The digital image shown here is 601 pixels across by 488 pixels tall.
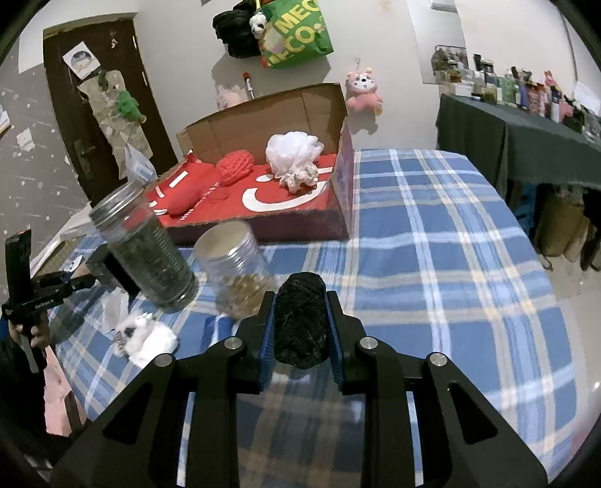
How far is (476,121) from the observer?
22.34 inches

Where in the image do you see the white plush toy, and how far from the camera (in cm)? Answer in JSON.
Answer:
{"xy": [138, 330], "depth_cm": 17.3}

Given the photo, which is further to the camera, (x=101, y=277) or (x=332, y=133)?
(x=332, y=133)

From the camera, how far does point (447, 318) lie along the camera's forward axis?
129 mm

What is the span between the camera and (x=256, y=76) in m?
1.077

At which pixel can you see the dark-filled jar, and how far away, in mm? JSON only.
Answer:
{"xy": [147, 247], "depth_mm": 167}

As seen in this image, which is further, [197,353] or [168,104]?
[168,104]

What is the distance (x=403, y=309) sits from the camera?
0.147 m

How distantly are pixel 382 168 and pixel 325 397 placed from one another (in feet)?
1.065

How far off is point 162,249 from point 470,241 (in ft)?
0.926

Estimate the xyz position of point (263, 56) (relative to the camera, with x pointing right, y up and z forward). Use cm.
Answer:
(-17.0, 88.6, 85.9)

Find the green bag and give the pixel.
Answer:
(296,33)

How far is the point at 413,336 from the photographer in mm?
128

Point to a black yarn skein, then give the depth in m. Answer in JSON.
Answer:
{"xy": [300, 319], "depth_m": 0.103}

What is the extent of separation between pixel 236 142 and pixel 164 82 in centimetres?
143.0

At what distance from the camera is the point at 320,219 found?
208mm

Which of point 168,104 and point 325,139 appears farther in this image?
point 168,104

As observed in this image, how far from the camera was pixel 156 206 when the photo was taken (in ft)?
1.241

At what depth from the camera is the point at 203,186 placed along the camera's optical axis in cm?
45.0

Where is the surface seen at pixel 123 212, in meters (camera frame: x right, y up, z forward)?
(-0.137, 0.021, 0.143)

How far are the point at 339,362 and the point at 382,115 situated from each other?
1.304 metres
